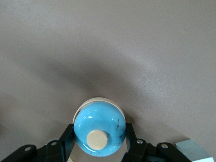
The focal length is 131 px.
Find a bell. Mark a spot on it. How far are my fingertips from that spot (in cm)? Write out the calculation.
Where the fingertips would meet: at (100, 129), depth ≈ 16.4 cm
Bell: at (101, 123), depth ≈ 12.5 cm
Ahead = object depth - fingertip depth = 12.5 - 16.4 = -3.9 cm
Right of the fingertips ≈ 0.4 cm
Down from the fingertips ≈ -1.9 cm
Total distance = √(ahead² + right² + down²) = √((-3.9)² + 0.4² + (-1.9)²) = 4.4 cm
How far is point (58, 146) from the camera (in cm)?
10.9
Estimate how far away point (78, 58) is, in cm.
16.0
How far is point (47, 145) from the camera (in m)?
0.110
